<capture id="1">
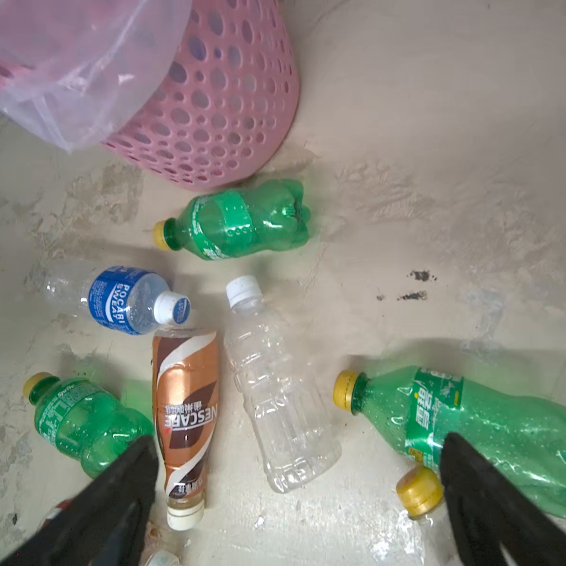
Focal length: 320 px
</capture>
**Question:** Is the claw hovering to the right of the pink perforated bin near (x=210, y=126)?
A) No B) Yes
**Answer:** B

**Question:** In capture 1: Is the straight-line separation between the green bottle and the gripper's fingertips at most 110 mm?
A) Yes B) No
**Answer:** B

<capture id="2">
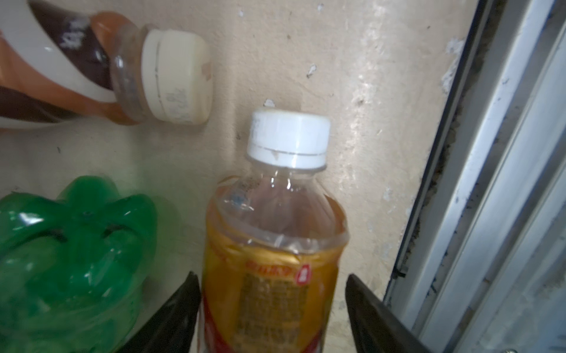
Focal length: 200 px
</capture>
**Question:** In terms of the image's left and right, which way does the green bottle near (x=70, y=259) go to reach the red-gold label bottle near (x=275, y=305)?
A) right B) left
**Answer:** A

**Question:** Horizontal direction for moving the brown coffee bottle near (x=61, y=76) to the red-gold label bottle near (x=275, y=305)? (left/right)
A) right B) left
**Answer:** A

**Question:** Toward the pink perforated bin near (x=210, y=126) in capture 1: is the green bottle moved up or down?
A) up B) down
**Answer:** A

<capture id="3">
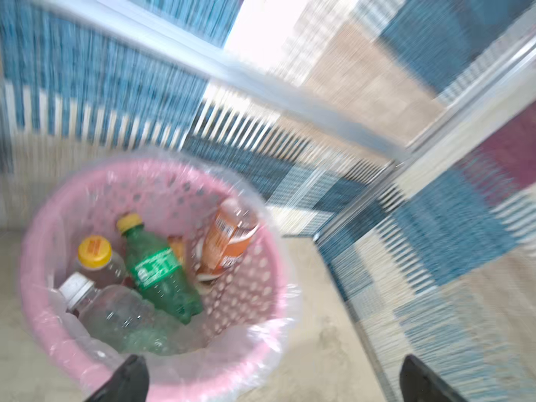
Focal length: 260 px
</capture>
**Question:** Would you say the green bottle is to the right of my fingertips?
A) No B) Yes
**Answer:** A

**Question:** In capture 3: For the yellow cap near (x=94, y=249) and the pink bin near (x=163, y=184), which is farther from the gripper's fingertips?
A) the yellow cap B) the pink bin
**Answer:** B

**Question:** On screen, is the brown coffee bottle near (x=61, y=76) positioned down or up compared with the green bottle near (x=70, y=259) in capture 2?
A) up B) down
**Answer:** A

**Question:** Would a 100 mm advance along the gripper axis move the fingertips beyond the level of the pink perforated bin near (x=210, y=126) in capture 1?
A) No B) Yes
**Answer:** A

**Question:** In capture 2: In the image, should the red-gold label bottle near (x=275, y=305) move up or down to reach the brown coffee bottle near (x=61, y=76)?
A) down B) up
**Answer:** B

